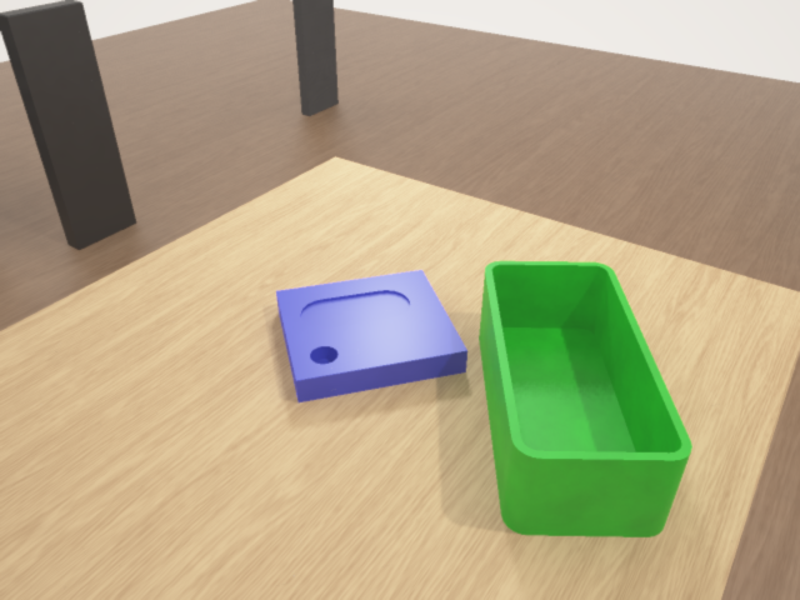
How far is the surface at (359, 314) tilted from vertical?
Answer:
90°.
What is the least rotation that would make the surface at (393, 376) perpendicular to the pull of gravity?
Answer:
90°.
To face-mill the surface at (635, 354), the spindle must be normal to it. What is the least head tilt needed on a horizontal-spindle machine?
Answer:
1°.
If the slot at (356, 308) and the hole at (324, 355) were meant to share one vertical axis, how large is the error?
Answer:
83 mm.
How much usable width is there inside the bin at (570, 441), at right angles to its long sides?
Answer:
115 mm.
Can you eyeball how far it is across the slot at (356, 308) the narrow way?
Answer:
53 mm.
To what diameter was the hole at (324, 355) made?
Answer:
28 mm.
